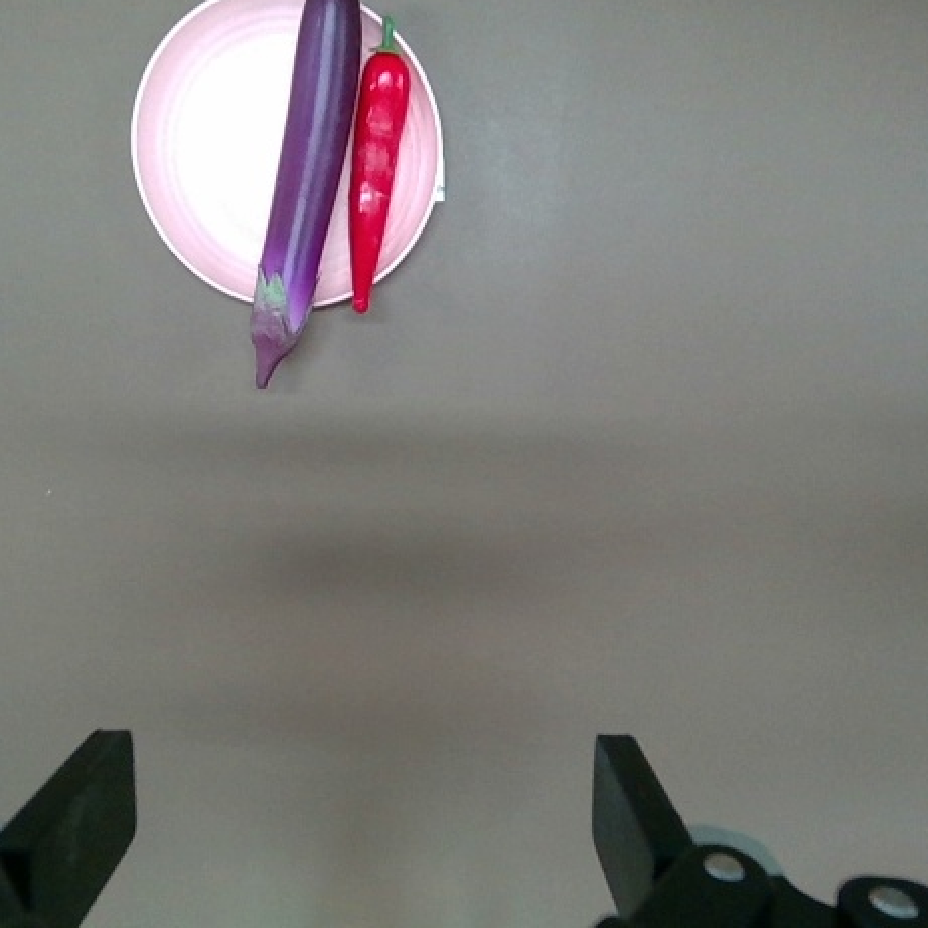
Question: Which way is the eggplant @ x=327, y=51, left or right of the gripper jaws?
Answer: left

Question: Would a 24 centimeters advance of the TCP along its approach vector fall short of the red chili pepper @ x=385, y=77?
Answer: yes

Question: As viewed from the wrist camera, by how much is the eggplant above or below the gripper's line? I need it in cm.
Answer: 26.6 centimeters up

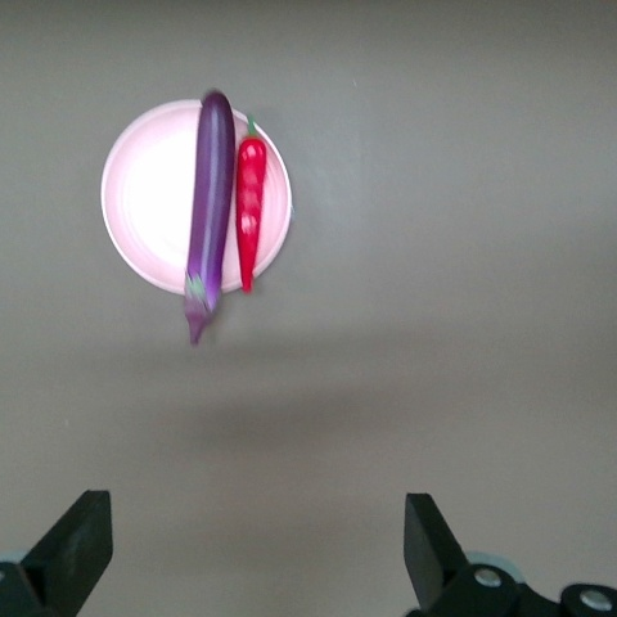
Question: Which way is the eggplant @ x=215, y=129, left or right of the gripper jaws?
Answer: left

Question: Would a 60 centimeters advance of the TCP along its approach vector fall short of the red chili pepper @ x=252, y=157?
Answer: no

Question: As viewed from the wrist camera, by how much is the eggplant above or below the gripper's line? I need it in cm.
Answer: 20.9 centimeters up

